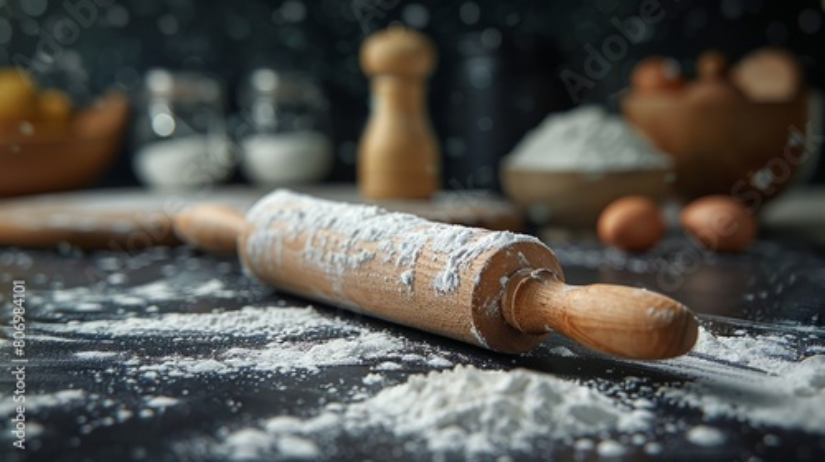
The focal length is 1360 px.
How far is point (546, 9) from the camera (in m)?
1.374
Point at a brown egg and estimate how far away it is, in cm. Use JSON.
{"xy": [720, 223], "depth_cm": 108.9}
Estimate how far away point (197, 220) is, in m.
1.043
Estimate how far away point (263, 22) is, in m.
1.405
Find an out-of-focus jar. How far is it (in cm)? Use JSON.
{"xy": [182, 132], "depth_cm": 124.9}
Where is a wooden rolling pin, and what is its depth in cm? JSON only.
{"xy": [438, 274], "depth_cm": 80.1}
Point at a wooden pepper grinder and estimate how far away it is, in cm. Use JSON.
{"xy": [398, 117], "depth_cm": 116.3}
